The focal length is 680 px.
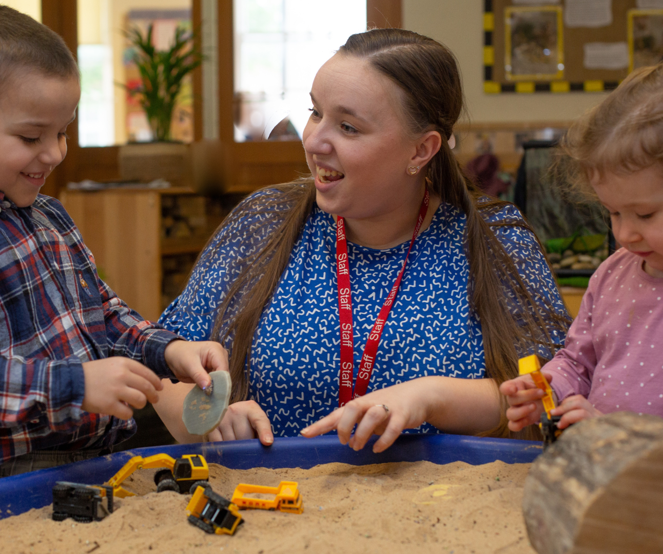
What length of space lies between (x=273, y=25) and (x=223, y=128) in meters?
0.68

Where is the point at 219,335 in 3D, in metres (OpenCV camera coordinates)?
(-0.20, 0.10, 1.23)

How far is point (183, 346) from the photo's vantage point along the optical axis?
1.01 meters

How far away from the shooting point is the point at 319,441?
0.96 meters

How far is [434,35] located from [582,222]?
1.54m

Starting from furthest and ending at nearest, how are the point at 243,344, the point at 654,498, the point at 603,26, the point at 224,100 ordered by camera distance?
the point at 224,100 > the point at 603,26 > the point at 243,344 > the point at 654,498

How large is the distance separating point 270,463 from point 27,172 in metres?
0.51

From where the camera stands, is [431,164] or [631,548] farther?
[431,164]

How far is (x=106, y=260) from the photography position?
11.5ft

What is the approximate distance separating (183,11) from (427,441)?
16.4 ft

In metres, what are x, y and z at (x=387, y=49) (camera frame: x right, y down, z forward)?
(0.10, -0.40, 1.19)

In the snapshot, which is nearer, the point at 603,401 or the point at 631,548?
the point at 631,548

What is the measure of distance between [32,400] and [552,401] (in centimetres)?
63

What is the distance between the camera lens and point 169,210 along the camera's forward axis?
358 centimetres

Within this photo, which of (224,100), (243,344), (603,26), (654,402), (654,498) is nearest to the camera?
(654,498)

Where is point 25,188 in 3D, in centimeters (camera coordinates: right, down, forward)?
(-41, -12, 92)

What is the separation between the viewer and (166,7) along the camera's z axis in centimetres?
513

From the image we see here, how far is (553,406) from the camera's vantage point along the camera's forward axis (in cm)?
86

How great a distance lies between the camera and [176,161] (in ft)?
11.9

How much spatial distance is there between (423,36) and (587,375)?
0.67m

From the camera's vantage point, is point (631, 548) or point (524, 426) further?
point (524, 426)

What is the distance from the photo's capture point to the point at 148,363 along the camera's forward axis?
1.04 metres

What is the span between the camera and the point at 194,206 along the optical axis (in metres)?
3.70
